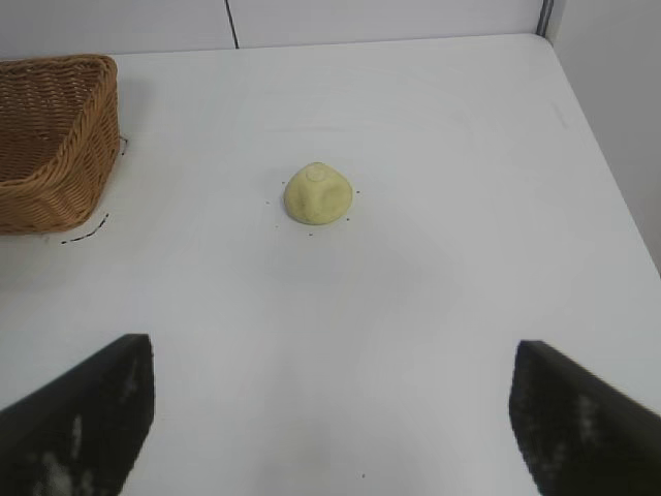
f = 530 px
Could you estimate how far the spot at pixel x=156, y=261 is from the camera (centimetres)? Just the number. 45.7
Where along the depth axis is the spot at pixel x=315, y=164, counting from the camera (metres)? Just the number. 0.482
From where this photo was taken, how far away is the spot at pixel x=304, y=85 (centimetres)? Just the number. 65.0
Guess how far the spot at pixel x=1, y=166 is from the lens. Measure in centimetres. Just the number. 54.8
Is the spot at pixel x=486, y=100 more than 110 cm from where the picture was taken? no
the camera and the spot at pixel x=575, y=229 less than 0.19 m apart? no
